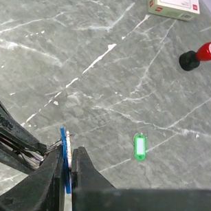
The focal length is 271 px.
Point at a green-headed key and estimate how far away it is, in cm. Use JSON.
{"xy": [139, 146], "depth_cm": 50.9}
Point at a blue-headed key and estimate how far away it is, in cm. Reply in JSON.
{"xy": [64, 154], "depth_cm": 12.7}
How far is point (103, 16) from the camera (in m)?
0.531
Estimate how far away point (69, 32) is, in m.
0.497
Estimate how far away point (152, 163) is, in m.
0.519
